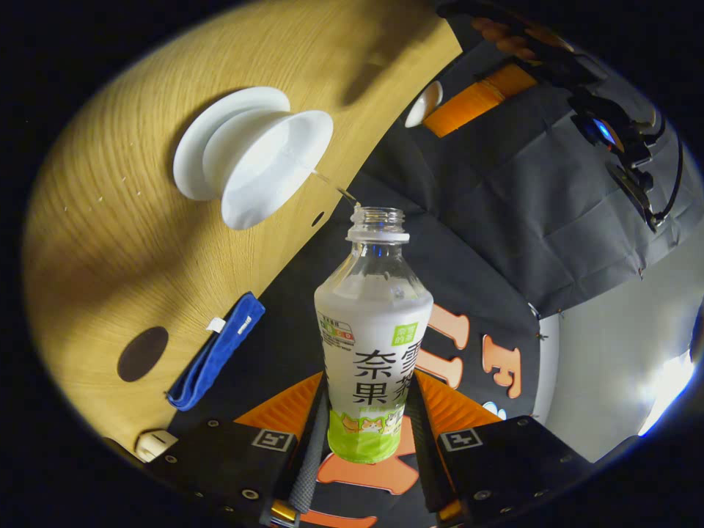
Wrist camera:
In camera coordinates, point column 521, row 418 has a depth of 5.6 cm.
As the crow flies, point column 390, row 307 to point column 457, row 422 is 6.7 cm.
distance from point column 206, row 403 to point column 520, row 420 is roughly 57.1 cm
